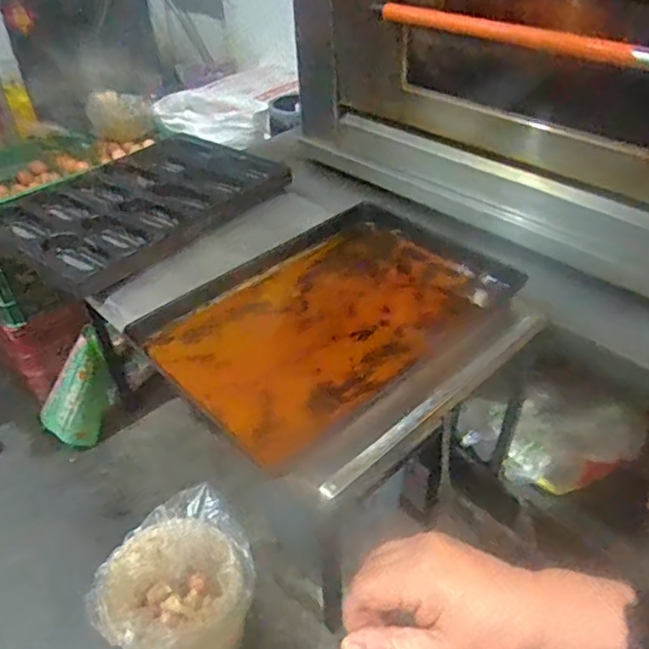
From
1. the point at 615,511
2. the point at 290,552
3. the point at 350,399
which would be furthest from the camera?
the point at 290,552

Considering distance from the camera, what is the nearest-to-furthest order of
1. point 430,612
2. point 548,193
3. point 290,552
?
point 430,612 < point 548,193 < point 290,552

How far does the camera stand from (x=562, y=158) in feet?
3.658

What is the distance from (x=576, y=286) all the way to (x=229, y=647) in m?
1.018

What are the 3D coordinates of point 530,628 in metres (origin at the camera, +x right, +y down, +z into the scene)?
(0.117, 0.173, 0.327)

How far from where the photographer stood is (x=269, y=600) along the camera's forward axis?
1.370m

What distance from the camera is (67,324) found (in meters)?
1.680

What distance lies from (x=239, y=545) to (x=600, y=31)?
1185 millimetres

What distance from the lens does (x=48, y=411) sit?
1713 millimetres

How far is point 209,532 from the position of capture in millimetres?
1256

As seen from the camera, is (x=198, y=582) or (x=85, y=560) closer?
(x=198, y=582)

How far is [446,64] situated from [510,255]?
0.427 meters

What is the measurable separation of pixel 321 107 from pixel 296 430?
3.095 ft

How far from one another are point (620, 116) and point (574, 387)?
67.2 centimetres

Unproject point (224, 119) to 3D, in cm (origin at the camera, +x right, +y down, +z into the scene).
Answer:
(-29.8, -61.0, 171.7)

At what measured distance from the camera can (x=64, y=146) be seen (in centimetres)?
166.5

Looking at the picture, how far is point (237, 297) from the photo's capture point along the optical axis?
3.387 ft

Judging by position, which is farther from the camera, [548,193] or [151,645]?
[548,193]

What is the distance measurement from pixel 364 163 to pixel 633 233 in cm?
65.4

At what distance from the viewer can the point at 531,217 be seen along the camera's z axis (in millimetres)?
1222

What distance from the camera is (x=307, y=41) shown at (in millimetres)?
1377

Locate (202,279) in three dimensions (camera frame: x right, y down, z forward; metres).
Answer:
(-0.231, -0.085, 1.090)

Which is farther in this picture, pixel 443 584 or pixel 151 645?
pixel 151 645
